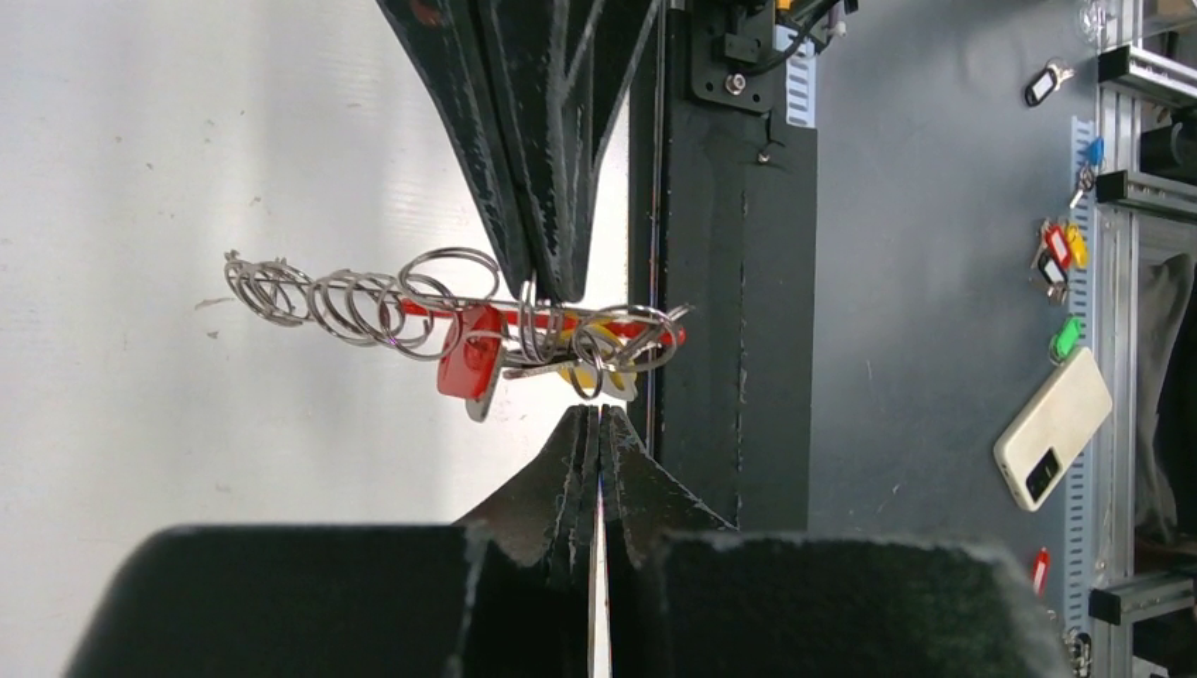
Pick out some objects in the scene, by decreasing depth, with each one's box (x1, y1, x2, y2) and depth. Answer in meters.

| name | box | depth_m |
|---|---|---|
| green key tag | [1049, 316, 1084, 364] | 0.594 |
| black key tag | [1033, 247, 1069, 305] | 0.589 |
| black key tag | [1023, 59, 1074, 107] | 0.584 |
| white smartphone | [994, 347, 1112, 511] | 0.566 |

